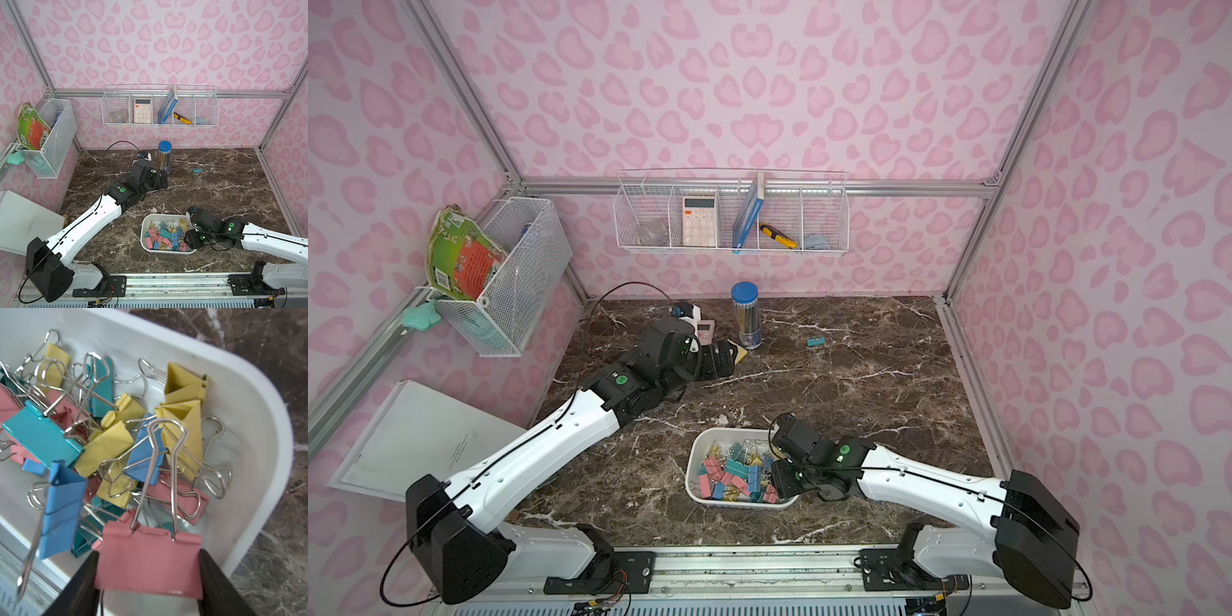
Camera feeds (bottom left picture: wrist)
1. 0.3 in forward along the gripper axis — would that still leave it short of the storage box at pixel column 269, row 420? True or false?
true
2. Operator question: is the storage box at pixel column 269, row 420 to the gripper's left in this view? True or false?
false
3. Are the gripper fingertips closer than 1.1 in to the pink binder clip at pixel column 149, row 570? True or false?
true
